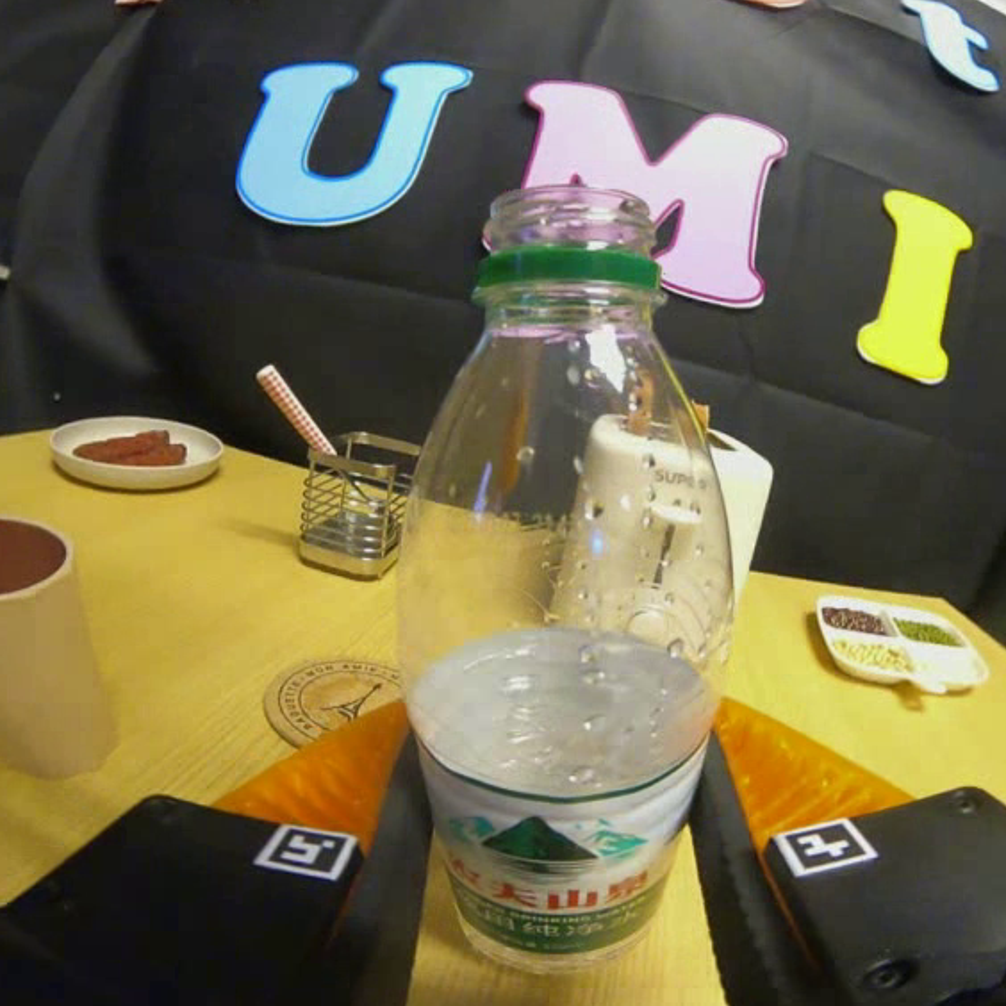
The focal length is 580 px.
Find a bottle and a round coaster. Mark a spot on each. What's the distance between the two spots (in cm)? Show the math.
Bottle: pixel (569, 541), depth ≈ 8.7 cm
Round coaster: pixel (323, 692), depth ≈ 22.4 cm
Offset in the image plane ≈ 15.1 cm
Depth offset = 22.4 - 8.7 = 13.7 cm
Distance = √(offset in the image plane² + depth offset²) = √(15.1² + 13.7²) = 20.4 cm
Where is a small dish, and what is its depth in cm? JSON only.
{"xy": [100, 473], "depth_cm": 44.0}
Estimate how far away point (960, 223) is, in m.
0.61
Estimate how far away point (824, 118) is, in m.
0.59
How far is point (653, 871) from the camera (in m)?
0.09
